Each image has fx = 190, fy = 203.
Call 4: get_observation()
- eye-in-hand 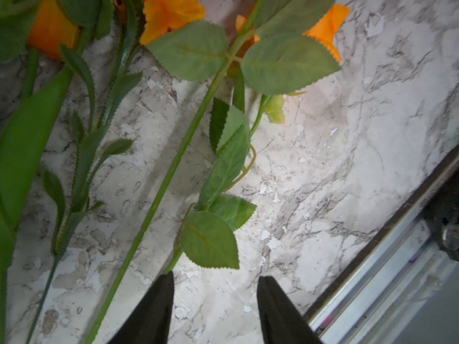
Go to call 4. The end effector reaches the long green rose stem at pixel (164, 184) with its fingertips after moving 3.8 centimetres left, 1.6 centimetres up and 6.6 centimetres forward.
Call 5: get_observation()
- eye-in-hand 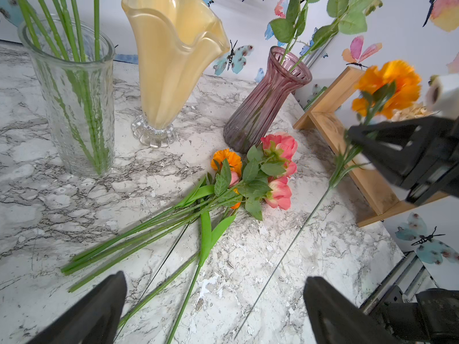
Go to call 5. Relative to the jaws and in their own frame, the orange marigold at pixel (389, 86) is 20.0 centimetres right, 7.4 centimetres up and 17.7 centimetres forward.
